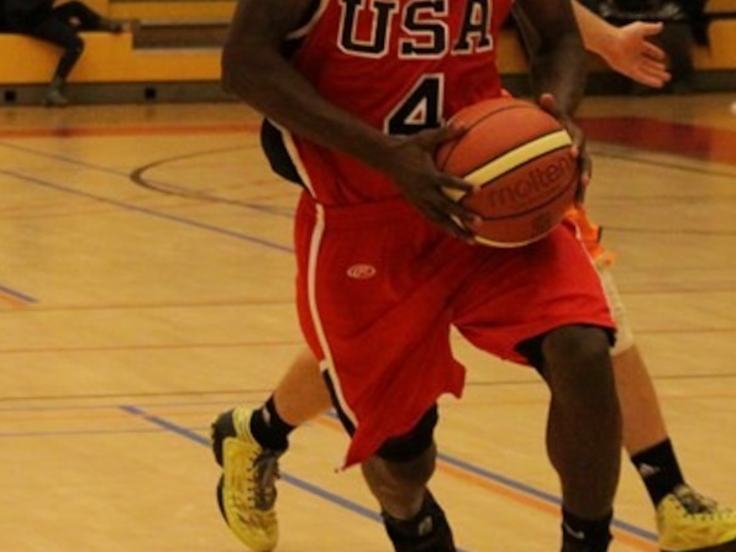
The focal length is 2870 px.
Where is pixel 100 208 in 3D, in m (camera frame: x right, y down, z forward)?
(-1.24, -0.31, 13.28)

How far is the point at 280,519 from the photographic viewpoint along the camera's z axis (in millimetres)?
6591

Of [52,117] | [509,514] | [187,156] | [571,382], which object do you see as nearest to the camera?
[571,382]

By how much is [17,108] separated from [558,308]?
15193 millimetres

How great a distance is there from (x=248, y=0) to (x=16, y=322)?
4.74 metres

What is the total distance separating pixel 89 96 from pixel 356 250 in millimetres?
15515

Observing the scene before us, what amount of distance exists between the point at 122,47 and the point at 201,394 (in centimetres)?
1257

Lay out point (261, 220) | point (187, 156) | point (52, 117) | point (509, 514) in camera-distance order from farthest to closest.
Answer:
point (52, 117) → point (187, 156) → point (261, 220) → point (509, 514)

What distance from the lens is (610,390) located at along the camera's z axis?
4934 mm

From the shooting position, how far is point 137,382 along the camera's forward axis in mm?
8466

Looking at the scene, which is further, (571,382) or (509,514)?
(509,514)

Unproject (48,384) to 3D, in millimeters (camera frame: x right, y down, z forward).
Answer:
(-935, 318, 8427)

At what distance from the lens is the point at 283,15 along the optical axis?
508cm

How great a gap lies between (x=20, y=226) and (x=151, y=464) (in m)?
5.48

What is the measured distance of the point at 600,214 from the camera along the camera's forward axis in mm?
12920

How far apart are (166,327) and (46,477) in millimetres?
2500

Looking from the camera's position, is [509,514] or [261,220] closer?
[509,514]

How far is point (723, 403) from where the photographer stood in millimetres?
8005

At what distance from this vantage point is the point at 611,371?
4.97 metres

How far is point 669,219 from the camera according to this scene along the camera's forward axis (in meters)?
12.7

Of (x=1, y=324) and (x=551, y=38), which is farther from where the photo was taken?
(x=1, y=324)

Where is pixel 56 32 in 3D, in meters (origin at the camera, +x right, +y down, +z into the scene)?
(-2.19, -1.71, 20.14)

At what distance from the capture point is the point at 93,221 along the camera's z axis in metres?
12.7
